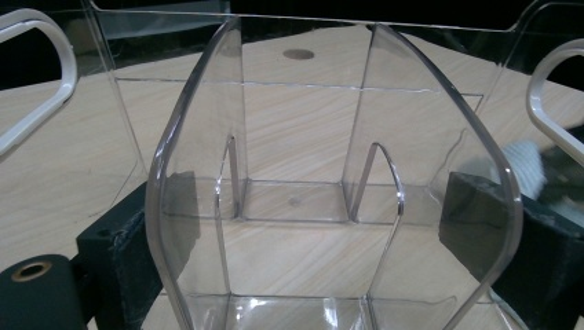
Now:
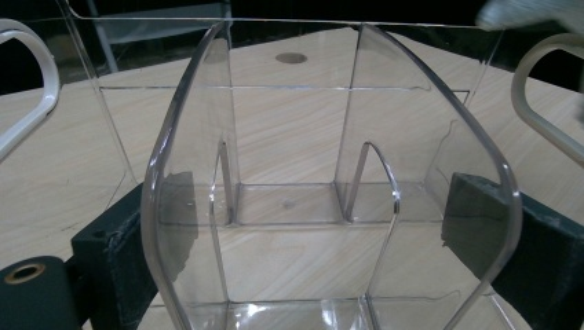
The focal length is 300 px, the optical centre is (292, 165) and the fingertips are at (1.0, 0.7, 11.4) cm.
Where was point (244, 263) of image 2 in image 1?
[248, 257]
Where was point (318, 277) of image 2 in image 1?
[321, 275]
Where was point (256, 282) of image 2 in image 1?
[259, 277]
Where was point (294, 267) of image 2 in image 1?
[297, 264]
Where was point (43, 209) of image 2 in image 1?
[69, 197]
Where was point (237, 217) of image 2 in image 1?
[243, 212]
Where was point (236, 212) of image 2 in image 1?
[242, 207]
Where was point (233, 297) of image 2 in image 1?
[235, 290]
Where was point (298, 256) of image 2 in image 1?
[302, 253]
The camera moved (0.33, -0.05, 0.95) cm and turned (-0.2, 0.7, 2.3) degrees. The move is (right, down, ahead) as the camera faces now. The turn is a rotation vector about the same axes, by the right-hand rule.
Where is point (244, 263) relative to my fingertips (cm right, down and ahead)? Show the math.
Match in image 1: (248, 257)
Lens distortion: small
Corrected for the turn = (248, 257) rotated by (0.2, -0.7, -2.3) degrees = (248, 258)
Disparity in y = 258 - 263 = -5 px, too small to triangulate
Estimated depth ≈ 19.1 cm
Right of the camera = (x - centre x) * depth / focal length = (244 - 292) * 19.1 / 300 = -3.1 cm
Down from the camera = (y - centre y) * depth / focal length = (263 - 165) * 19.1 / 300 = 6.2 cm
From the fingertips = (right, down, depth) - fingertips = (-3.1, 6.2, 19.1) - (1.0, 0.7, 11.4) = (-4.1, 5.5, 7.7) cm
Between the fingers? no
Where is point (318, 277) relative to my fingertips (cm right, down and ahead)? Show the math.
Match in image 1: (321, 275)
Lens distortion: small
Corrected for the turn = (321, 275) rotated by (0.2, -0.7, -2.3) degrees = (322, 273)
Disparity in x = 322 - 318 = 4 px, too small to triangulate
Estimated depth ≈ 18.4 cm
Right of the camera = (x - centre x) * depth / focal length = (318 - 292) * 18.4 / 300 = 1.6 cm
Down from the camera = (y - centre y) * depth / focal length = (277 - 165) * 18.4 / 300 = 6.9 cm
From the fingertips = (right, down, depth) - fingertips = (1.6, 6.9, 18.4) - (1.0, 0.7, 11.4) = (0.6, 6.2, 7.0) cm
Between the fingers? no
